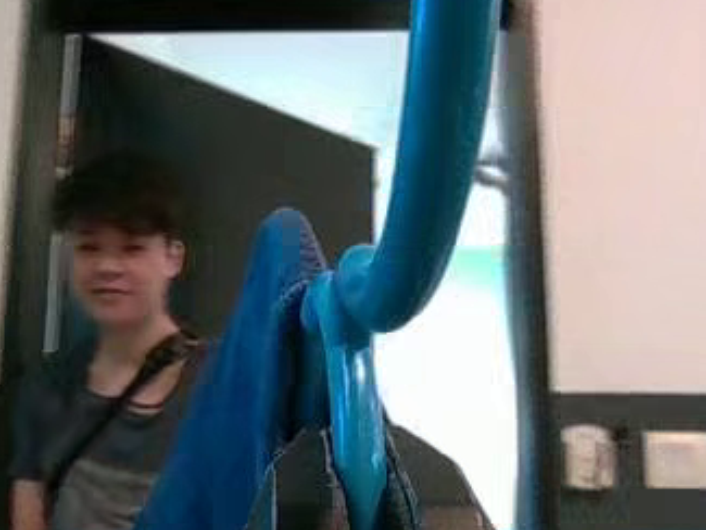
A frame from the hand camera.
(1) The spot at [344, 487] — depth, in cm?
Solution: 8.6 centimetres
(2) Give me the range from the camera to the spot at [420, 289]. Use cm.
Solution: 8.3 centimetres
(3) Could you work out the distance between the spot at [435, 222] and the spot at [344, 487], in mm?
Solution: 29 millimetres
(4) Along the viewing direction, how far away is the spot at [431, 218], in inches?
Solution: 3.0 inches
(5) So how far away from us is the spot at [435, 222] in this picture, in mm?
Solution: 77 millimetres
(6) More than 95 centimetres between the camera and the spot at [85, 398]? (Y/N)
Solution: Y
